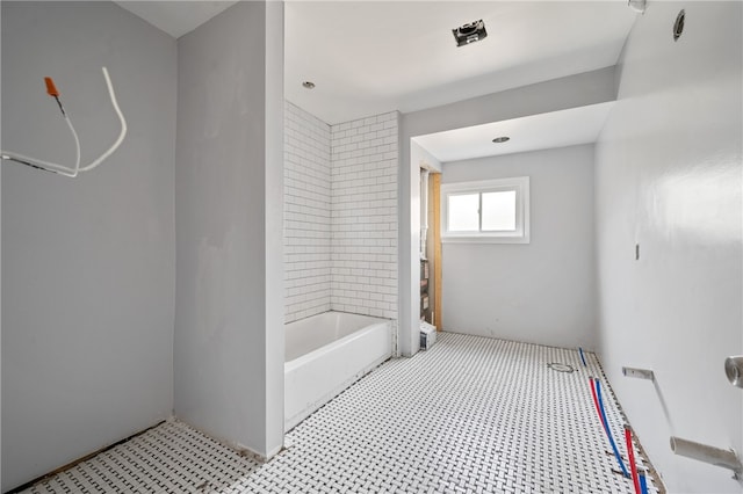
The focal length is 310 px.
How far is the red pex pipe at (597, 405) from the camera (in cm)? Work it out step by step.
Edges: (590, 376), (602, 428)
Real size ≈ 37.5 cm
Size in the image = sqrt((602 - 590)^2 + (428 - 376)^2) = 53 px
Depth = focal length * real size / size in the image = 310 * 37.5 / 53 = 219.3 cm
